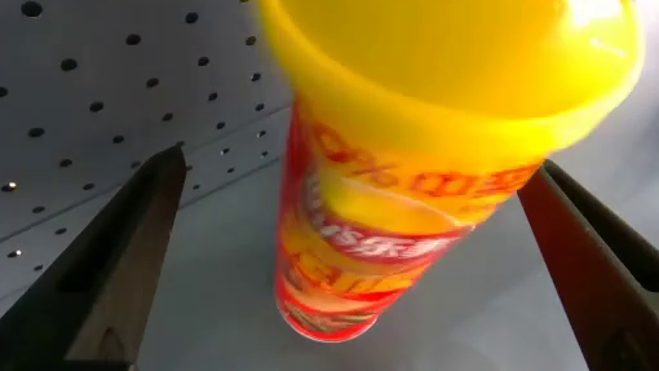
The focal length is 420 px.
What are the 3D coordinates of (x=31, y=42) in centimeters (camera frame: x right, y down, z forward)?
(-10.9, -5.2, 14.9)

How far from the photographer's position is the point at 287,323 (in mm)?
240

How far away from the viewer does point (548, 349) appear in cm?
24.2

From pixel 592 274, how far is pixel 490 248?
0.189 metres

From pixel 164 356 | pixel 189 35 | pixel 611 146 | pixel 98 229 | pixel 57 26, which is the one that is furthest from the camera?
pixel 611 146

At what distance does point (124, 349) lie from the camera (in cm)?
8.6

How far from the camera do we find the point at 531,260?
27.0cm

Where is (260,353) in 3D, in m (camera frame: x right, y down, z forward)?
(-0.038, 0.093, 0.232)

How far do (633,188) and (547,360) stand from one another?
0.152m

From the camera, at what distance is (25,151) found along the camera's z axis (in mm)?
184

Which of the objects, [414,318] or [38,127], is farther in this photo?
[414,318]

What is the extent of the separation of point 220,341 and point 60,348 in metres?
0.178

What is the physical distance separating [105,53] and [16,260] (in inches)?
5.34

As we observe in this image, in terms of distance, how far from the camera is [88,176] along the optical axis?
0.216 m

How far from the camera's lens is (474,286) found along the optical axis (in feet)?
0.848

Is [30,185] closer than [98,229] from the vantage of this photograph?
No

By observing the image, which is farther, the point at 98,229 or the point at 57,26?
the point at 57,26

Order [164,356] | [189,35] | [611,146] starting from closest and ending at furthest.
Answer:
[189,35]
[164,356]
[611,146]

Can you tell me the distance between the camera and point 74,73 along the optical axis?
0.168 meters

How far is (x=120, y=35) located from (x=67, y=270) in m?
0.120

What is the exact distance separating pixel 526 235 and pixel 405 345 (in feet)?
0.368

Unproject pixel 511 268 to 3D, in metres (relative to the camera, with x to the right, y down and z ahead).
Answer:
(0.114, 0.052, 0.266)

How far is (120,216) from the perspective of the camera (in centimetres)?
9.7
